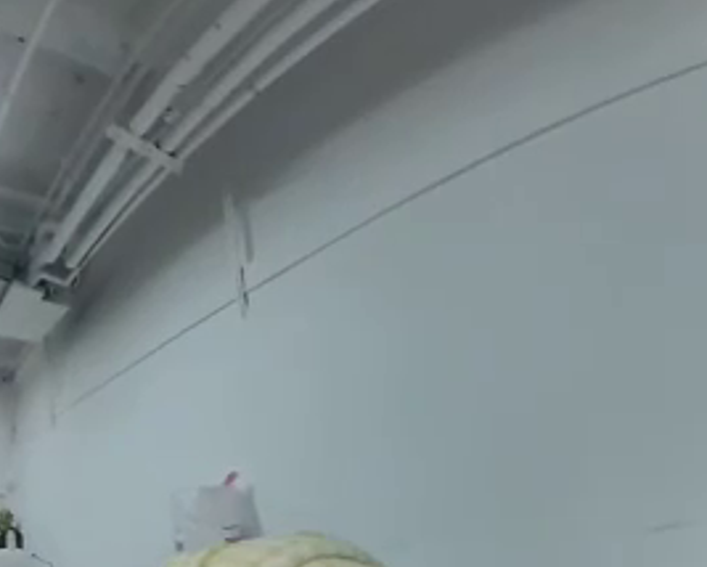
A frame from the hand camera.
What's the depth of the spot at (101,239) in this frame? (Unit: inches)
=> 80.1
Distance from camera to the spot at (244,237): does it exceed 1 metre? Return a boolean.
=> true
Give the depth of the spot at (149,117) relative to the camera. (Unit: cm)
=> 153.1
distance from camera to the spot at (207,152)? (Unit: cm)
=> 232.5
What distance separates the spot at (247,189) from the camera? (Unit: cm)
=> 198.0
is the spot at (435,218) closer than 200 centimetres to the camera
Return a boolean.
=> true
